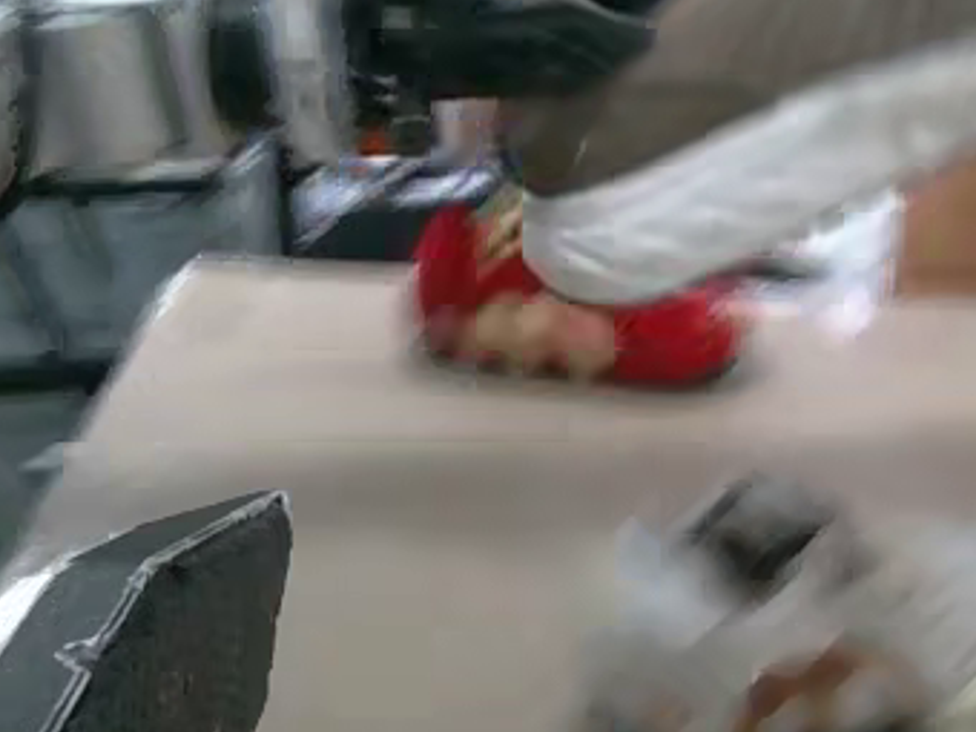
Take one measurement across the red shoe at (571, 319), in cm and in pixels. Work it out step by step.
True size ≈ 14.9 cm
Edges: (416, 274), (730, 366)
Apparent size = sqrt((730 - 416)^2 + (366 - 274)^2) = 327 px
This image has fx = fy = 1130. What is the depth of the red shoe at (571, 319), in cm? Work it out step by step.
Distance = focal length * true size / apparent size = 1130 * 14.9 / 327 = 51.5 cm
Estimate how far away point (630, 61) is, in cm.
37.8
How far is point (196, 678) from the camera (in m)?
0.080
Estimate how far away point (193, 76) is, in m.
0.372
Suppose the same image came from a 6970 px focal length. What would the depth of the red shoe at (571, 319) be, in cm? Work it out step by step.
Distance = focal length * true size / apparent size = 6970 * 14.9 / 327 = 317.6 cm
